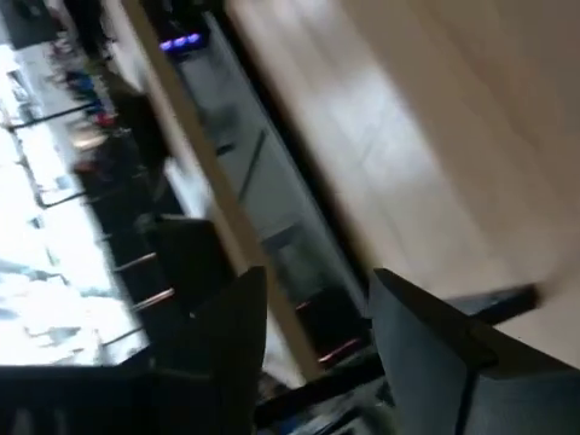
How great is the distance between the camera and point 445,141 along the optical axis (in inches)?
9.82

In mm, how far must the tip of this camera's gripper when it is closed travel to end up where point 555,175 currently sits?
153

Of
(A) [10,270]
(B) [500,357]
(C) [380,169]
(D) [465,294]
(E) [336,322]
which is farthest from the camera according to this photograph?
(A) [10,270]

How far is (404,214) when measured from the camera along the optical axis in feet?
1.062

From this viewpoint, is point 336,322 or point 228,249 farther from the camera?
point 336,322

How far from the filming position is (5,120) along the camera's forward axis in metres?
3.198

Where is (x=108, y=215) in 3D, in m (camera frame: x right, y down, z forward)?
(-1.583, -0.016, 3.393)

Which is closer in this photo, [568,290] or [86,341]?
[568,290]

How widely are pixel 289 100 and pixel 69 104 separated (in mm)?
3612

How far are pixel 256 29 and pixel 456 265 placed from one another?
1.054 feet

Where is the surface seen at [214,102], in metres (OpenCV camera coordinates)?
(-0.699, -1.069, 3.631)

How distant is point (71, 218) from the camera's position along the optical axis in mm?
3300

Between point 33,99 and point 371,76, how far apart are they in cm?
384.3

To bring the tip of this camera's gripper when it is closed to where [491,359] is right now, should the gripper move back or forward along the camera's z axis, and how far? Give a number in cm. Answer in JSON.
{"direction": "back", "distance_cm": 4.9}

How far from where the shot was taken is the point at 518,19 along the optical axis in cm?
17.7

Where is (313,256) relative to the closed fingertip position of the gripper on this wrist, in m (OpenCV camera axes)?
(0.180, 0.296, 3.050)

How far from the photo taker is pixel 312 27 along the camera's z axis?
1.081 ft

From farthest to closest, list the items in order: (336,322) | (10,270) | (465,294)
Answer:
(10,270), (336,322), (465,294)

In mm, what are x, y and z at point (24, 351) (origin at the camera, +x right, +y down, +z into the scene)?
(-2096, 1055, 3045)

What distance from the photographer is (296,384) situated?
212 millimetres

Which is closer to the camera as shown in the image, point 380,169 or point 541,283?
point 541,283

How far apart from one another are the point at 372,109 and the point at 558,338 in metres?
0.197

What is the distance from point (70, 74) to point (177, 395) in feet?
13.341

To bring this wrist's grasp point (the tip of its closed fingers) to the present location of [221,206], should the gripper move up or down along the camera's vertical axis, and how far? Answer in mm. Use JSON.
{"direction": "up", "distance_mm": 26}

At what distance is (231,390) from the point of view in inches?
2.47

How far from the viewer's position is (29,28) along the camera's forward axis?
10.763 feet

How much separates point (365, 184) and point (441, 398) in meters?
0.300
